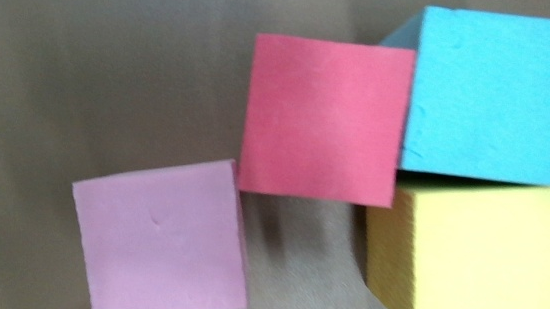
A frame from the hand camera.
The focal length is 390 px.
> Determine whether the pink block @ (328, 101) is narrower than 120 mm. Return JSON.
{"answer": true}
